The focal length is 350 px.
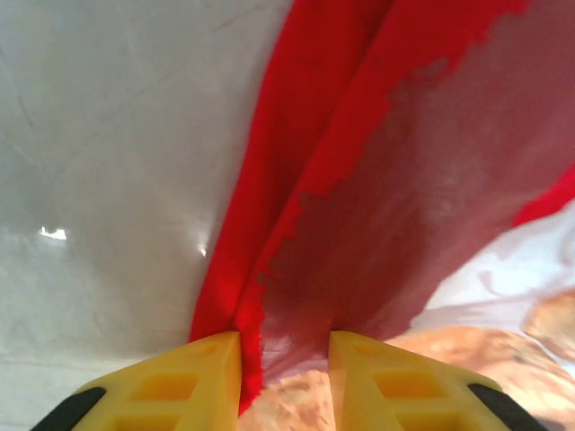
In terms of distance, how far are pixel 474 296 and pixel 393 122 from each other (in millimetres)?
63

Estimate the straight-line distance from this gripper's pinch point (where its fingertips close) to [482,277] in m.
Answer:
0.059

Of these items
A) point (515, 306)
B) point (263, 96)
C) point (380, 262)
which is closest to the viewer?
point (263, 96)

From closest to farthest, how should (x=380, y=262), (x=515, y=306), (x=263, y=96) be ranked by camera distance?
(x=263, y=96), (x=380, y=262), (x=515, y=306)

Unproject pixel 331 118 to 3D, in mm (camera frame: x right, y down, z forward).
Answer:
(9, -19, 67)

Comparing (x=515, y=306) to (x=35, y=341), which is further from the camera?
(x=515, y=306)

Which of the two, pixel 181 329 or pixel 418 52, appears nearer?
pixel 418 52

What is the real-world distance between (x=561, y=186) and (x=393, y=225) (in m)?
0.043

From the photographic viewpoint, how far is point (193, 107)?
0.062 metres

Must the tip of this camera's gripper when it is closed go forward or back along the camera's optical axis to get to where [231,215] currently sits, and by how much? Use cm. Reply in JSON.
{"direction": "back", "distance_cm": 1.9}

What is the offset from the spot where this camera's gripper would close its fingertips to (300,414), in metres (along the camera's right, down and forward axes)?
(0.005, 0.028, 0.019)

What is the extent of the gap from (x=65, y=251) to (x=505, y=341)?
0.128 m

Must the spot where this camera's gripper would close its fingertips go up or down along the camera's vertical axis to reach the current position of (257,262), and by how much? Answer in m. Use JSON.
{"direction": "up", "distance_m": 0.025}

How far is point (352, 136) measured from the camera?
6.9 cm

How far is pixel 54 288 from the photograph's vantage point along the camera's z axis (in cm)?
7.1

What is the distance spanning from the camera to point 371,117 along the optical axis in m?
0.068

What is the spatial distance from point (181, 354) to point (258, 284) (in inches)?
0.87

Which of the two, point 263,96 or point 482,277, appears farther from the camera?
point 482,277

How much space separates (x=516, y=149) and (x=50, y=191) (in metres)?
0.093

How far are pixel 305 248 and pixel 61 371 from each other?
0.214 ft

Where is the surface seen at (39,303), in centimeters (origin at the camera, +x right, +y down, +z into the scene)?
(-5.0, 1.8, 7.2)

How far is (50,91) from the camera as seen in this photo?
54 mm

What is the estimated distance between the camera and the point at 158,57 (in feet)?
0.184

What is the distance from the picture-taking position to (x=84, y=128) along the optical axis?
0.191 feet

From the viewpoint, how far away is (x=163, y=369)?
0.070 meters

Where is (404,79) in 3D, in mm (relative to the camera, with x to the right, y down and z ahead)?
(23, -26, 66)

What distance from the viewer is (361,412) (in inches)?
2.37
